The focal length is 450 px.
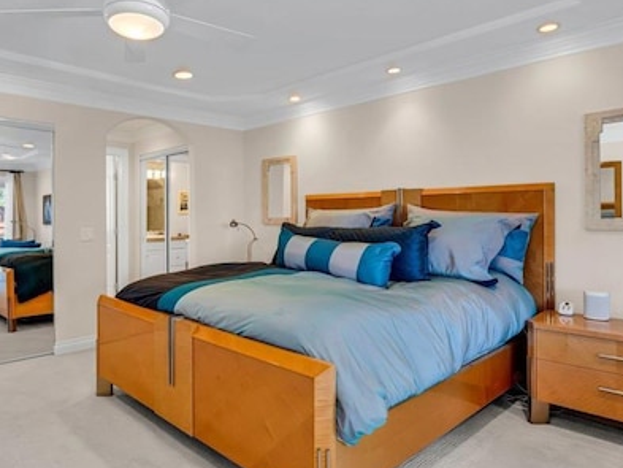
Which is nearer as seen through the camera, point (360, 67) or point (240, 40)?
point (240, 40)

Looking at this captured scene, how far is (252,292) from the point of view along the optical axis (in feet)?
8.24

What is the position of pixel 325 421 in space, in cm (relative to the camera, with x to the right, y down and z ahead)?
(4, 71, 179)

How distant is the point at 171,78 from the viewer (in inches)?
151

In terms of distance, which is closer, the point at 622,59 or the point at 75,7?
the point at 75,7

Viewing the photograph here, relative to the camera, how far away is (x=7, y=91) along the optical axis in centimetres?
345

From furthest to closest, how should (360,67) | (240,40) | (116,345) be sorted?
(360,67) → (116,345) → (240,40)

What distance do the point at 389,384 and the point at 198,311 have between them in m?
1.04

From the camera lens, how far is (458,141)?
3.85m

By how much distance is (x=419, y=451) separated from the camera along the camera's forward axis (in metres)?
2.39

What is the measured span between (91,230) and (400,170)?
295 cm

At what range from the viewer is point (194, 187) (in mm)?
5015

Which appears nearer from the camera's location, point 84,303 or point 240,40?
point 240,40

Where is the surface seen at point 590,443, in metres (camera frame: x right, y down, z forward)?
(1.52, 1.16, 2.86)

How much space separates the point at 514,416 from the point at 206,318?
2.11 m

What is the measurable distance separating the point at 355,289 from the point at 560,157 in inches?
71.2

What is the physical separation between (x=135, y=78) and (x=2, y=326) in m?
2.68

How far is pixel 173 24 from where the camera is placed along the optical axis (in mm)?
2546

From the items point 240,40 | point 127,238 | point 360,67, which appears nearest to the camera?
point 240,40

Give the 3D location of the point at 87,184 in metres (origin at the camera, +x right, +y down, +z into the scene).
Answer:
(-2.16, -0.48, 4.02)

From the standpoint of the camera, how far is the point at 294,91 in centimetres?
441

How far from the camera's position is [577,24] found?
3.13m

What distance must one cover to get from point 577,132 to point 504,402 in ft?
6.24
